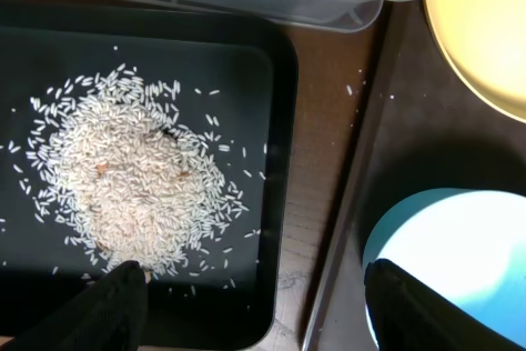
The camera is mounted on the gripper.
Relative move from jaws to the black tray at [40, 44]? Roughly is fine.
left: 5 inches, up: 1 inch, forward: 6 inches
